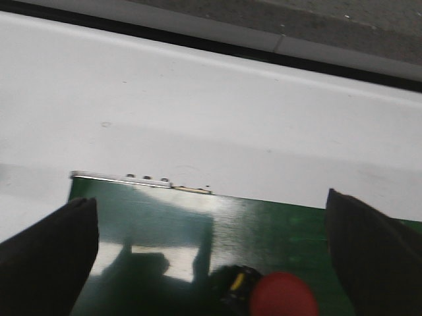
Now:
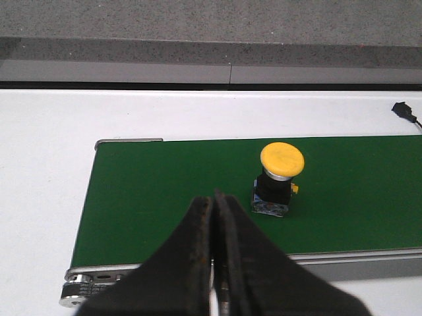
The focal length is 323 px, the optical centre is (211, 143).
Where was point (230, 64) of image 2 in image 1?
[283, 36]
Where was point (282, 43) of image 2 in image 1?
[373, 27]
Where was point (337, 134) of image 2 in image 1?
[397, 167]
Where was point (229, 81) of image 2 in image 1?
[273, 50]
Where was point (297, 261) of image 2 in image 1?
out of view
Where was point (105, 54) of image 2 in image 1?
out of view
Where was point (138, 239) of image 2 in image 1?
out of view
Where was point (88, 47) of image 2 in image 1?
out of view
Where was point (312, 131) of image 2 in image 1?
[366, 157]
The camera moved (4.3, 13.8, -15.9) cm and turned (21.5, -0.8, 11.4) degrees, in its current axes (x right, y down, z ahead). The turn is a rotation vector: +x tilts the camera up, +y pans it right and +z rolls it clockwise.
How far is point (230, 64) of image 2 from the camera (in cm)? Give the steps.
In image 1: (283, 36)
Lens distortion: small
Without the rotation = (283, 36) rotated by (-21.5, 0.8, -11.4) degrees = (274, 148)
Parallax in y = 148 - 64 = 84 px
Pixels from centre = 148 - 143 = 5 px
Depth = (focal length · move down - pixels from centre · move ahead) / parallax = (323 · 13.8 - 5 · (-15.9)) / 84 = (4457.4 - (-79.5)) / 84 = 4536.9 / 84 = 54.0 cm
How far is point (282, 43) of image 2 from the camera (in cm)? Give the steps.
In image 1: (373, 27)
Lens distortion: small
Without the rotation = (373, 27) rotated by (-21.5, 0.8, -11.4) degrees = (354, 124)
Parallax in y = 124 - 43 = 81 px
Pixels from centre = 124 - 143 = -19 px
Depth = (focal length · move down - pixels from centre · move ahead) / parallax = (323 · 13.8 - (-19) · (-15.9)) / 81 = (4457.4 - 302.1) / 81 = 4155.3 / 81 = 51.3 cm
